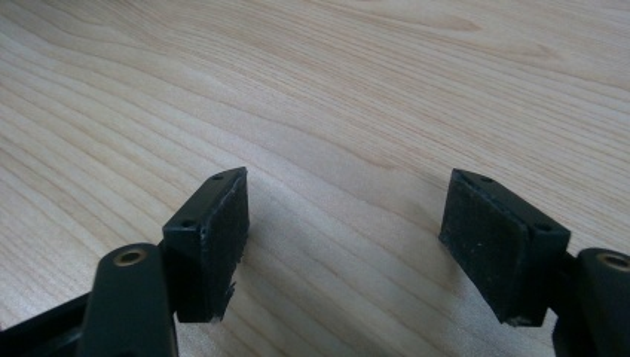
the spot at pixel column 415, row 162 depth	12 centimetres
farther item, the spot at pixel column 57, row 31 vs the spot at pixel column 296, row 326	The spot at pixel column 57, row 31
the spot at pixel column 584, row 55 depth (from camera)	15 centimetres
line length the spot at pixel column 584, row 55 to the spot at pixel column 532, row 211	13 centimetres
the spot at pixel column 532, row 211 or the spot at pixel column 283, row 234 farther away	The spot at pixel column 283, row 234
